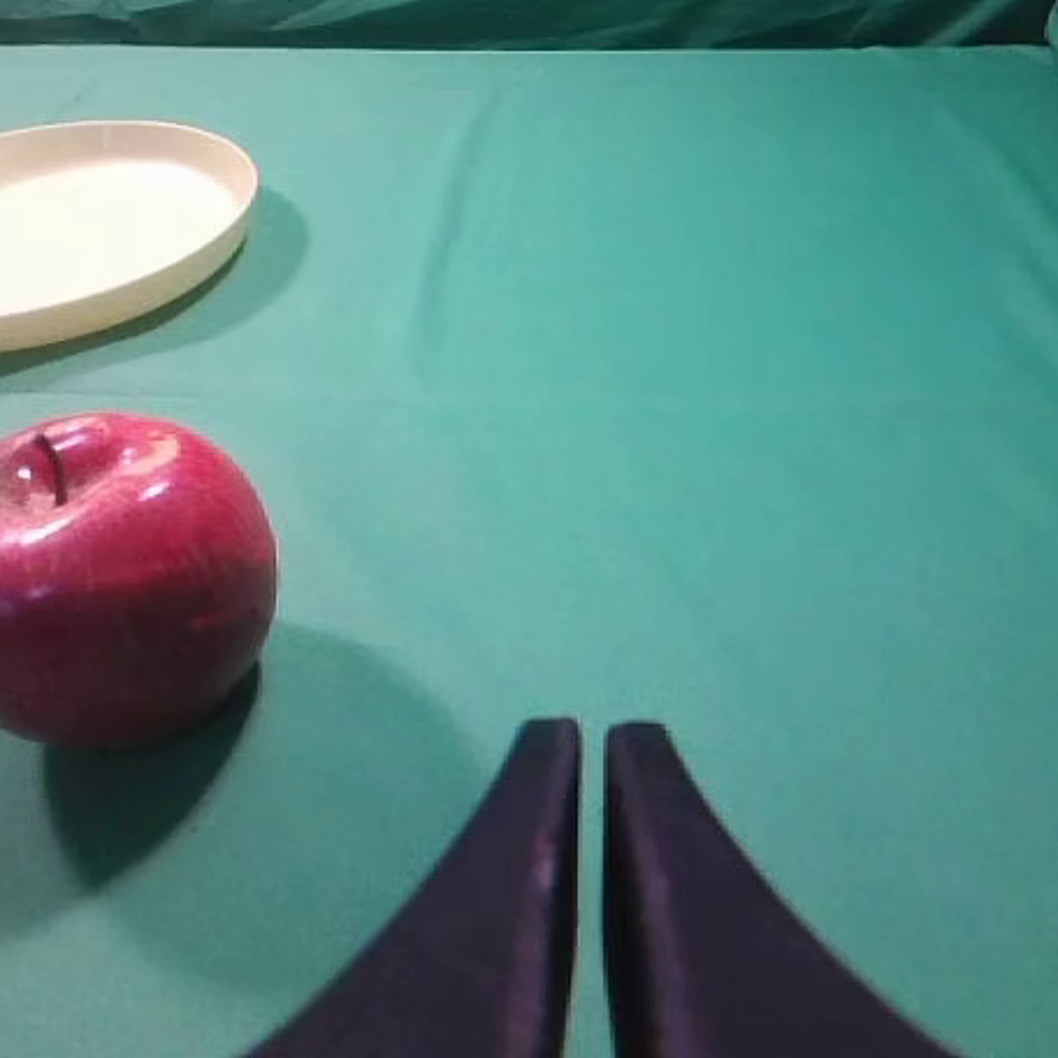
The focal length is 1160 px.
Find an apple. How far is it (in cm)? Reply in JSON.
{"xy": [89, 574], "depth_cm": 24.3}
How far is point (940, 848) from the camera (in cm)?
25.8
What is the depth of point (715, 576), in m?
0.328
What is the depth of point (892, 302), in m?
0.444
